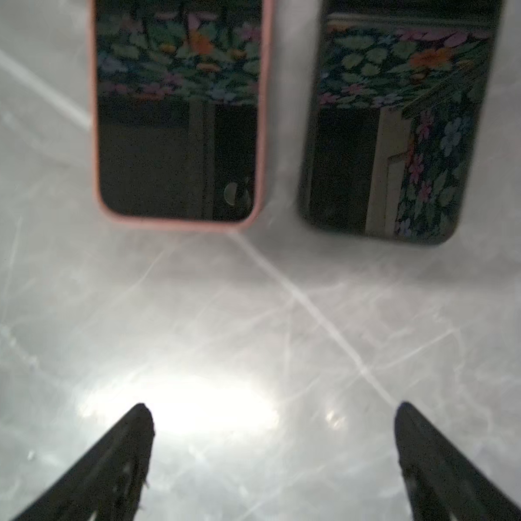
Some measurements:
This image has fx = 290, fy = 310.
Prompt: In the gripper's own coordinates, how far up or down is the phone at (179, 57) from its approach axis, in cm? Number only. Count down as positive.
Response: -10.1

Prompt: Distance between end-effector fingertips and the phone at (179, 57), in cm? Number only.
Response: 13.3

